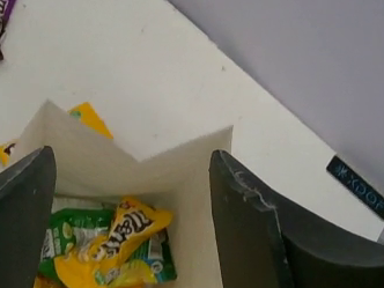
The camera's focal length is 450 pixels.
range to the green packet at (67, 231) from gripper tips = 330 mm
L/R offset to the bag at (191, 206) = right 41 mm
